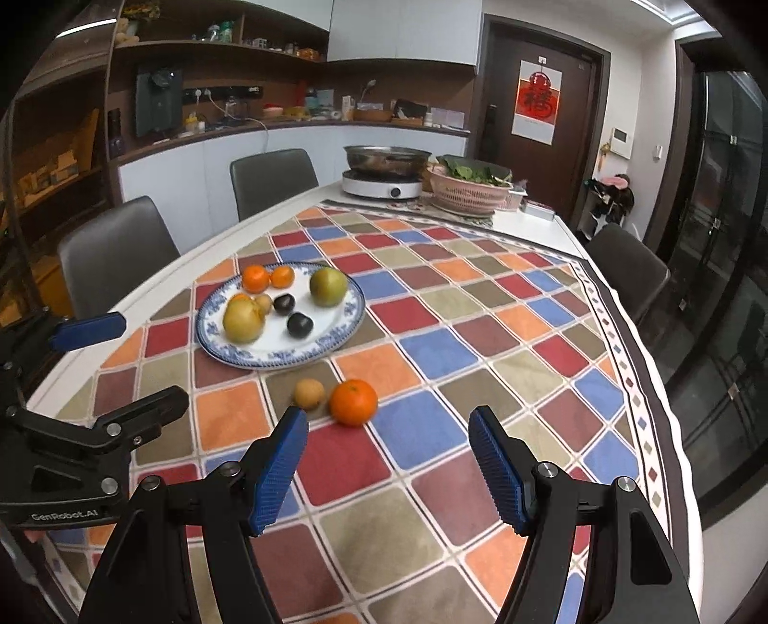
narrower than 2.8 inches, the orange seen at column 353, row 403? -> Yes
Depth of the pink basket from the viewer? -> Somewhere near 26.6 inches.
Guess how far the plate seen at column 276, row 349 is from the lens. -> 11.9 inches, roughly.
